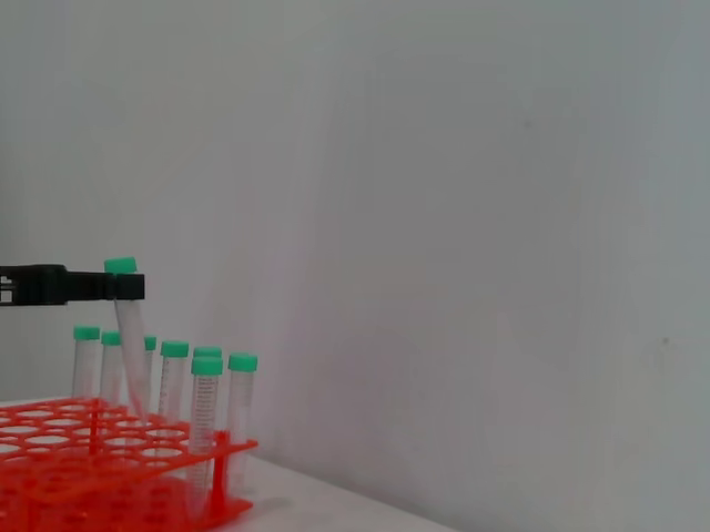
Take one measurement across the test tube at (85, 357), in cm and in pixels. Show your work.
True span: about 5.7 cm
Edges: (85, 397), (86, 326)
Span in the image = sqrt((86 - 85)^2 + (397 - 326)^2) = 71 px
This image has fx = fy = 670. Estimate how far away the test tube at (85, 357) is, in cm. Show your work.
Depth = focal length * true span / span in the image = 670 * 5.7 / 71 = 53.8 cm
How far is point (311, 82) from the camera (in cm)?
61.5
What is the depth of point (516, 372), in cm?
50.1
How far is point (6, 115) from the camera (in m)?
0.922
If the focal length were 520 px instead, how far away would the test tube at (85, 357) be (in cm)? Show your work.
Depth = focal length * true span / span in the image = 520 * 5.7 / 71 = 41.7 cm
